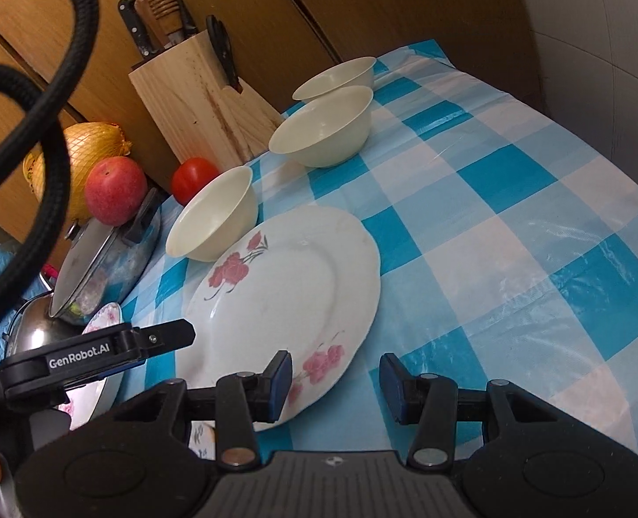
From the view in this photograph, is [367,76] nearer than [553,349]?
No

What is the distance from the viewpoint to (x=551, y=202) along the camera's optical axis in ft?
0.542

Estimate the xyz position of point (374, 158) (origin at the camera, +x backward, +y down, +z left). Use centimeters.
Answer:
(-28.4, -9.1, -4.9)

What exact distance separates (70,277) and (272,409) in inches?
16.30

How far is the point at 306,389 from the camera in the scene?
16.3 centimetres

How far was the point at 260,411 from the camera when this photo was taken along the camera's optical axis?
9.4 cm

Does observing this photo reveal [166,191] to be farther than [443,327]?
Yes

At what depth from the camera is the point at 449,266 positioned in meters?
0.181

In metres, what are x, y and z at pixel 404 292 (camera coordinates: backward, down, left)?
(-0.187, 0.019, -0.050)

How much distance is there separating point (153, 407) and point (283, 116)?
0.475 metres

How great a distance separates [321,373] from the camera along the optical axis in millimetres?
164

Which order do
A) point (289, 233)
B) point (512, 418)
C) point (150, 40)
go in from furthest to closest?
point (150, 40), point (289, 233), point (512, 418)

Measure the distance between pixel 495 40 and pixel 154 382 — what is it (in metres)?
0.700

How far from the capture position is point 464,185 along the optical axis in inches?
8.33

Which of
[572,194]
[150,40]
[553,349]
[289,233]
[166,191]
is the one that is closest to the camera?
[553,349]

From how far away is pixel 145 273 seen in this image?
0.418 metres

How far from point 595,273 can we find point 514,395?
0.363ft

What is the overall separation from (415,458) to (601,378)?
118 millimetres

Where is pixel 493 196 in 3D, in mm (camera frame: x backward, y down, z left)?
(-193, -44, -114)

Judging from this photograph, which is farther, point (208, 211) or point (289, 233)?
point (208, 211)

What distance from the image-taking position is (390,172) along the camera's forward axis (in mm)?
261

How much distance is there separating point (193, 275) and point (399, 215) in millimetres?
223

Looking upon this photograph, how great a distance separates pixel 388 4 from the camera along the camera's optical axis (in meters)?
0.375
